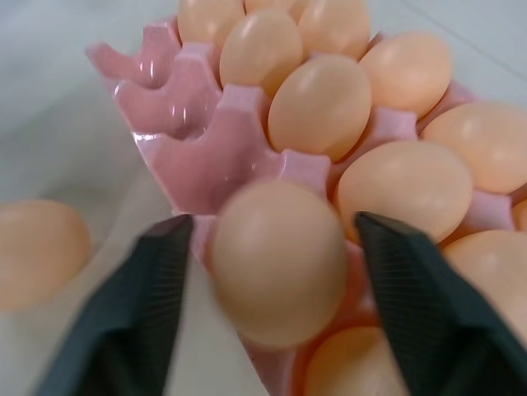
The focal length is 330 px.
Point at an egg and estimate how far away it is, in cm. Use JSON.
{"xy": [278, 257], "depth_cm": 8.1}
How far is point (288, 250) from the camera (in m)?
0.082
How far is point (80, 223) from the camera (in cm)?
12.2
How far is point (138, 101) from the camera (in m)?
0.140
